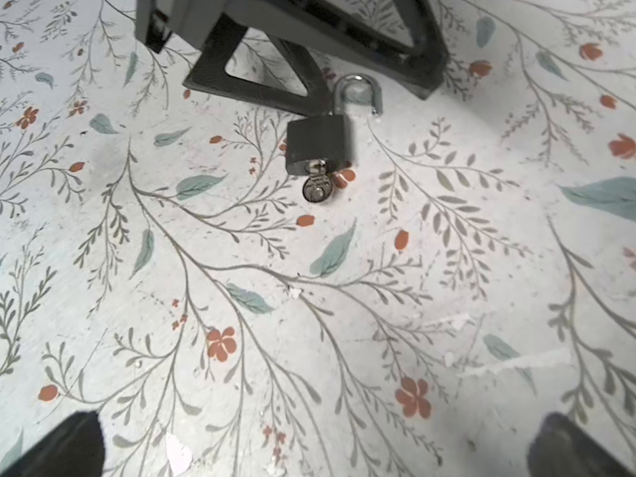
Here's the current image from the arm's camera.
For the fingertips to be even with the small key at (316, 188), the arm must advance 14.0 cm.
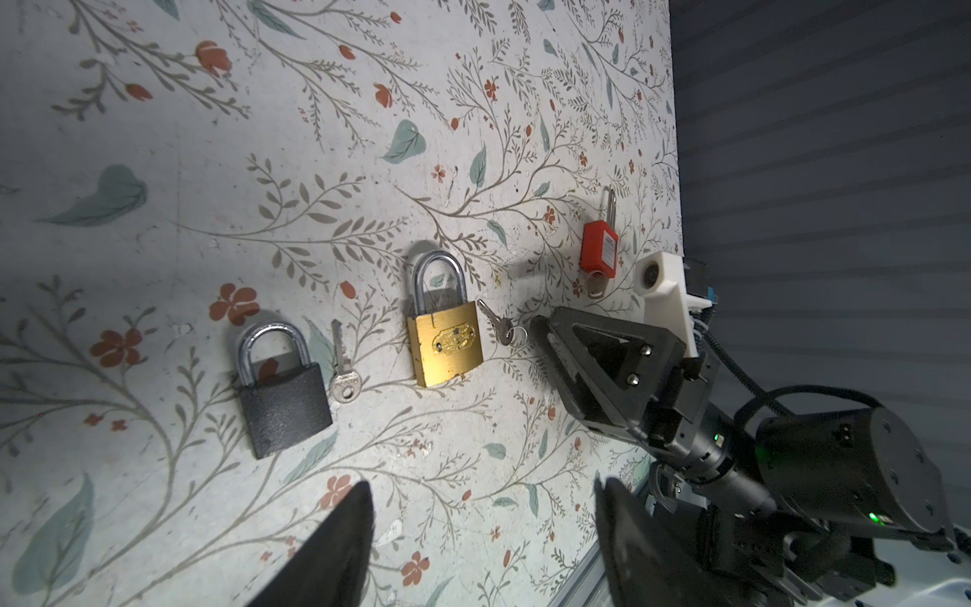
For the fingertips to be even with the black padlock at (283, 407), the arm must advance 5.0 cm.
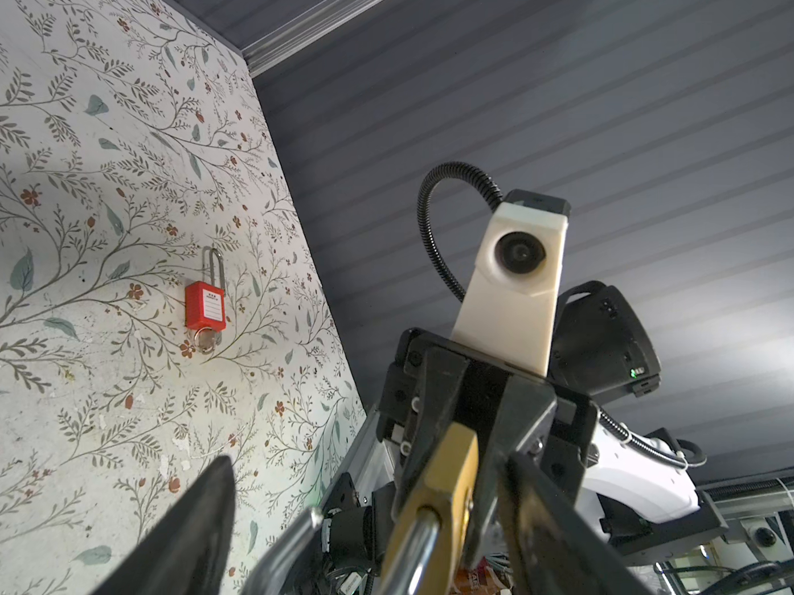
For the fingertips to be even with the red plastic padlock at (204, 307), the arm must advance 28.4 cm.
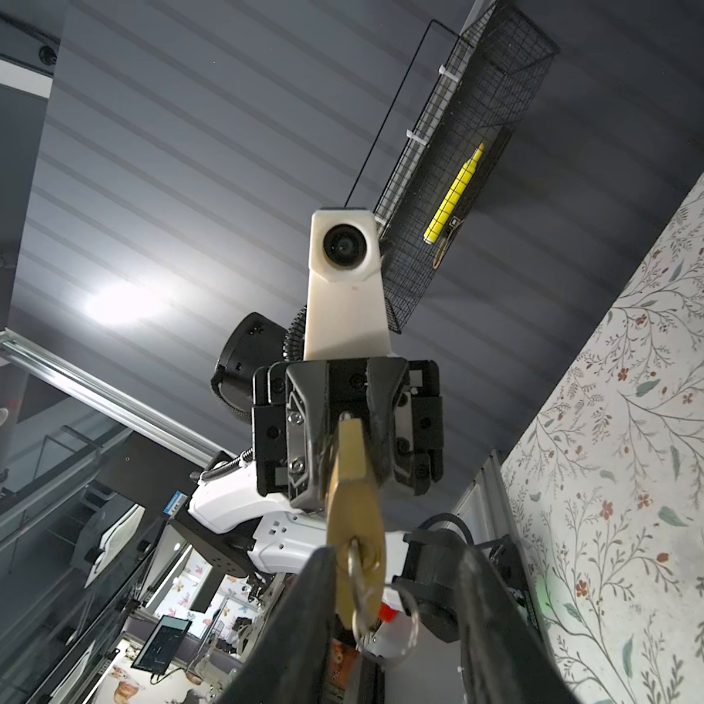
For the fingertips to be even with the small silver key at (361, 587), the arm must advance 0.9 cm.
